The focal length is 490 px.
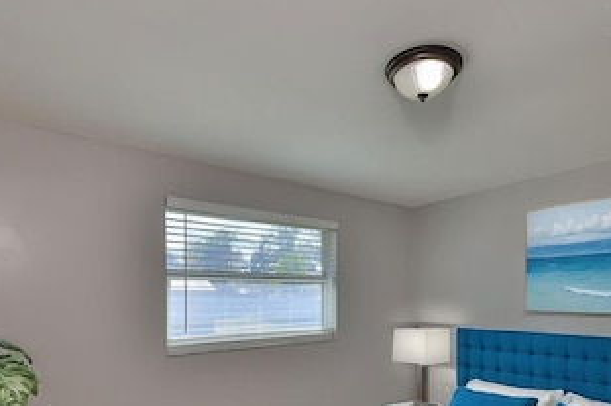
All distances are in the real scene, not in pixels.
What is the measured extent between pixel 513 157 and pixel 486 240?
2.86 ft

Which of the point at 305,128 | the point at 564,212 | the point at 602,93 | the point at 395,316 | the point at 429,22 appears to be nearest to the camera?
the point at 429,22

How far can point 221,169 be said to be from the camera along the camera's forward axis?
3392 millimetres

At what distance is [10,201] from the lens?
8.64 ft

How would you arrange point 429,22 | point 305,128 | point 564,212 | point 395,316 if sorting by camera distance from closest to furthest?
point 429,22 < point 305,128 < point 564,212 < point 395,316

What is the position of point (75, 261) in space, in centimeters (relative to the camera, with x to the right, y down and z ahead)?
(-126, 35, 277)

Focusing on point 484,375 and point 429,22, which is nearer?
point 429,22

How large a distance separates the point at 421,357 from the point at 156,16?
2880mm

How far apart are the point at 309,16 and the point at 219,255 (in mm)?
2003

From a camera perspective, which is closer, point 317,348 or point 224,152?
point 224,152

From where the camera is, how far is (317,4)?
5.20 ft

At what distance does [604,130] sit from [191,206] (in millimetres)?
2400

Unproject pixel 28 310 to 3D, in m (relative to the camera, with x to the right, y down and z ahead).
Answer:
(-1.43, 0.58, 2.59)

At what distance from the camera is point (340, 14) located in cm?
163

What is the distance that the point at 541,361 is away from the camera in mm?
3074

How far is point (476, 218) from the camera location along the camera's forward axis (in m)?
3.79

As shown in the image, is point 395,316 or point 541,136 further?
point 395,316

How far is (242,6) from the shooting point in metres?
1.61

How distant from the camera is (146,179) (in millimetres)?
3081

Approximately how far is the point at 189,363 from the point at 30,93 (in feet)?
5.67

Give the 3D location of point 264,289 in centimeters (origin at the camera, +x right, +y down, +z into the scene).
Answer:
(-29, 65, 351)

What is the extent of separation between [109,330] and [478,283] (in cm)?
261

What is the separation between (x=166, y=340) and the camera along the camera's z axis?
2993mm
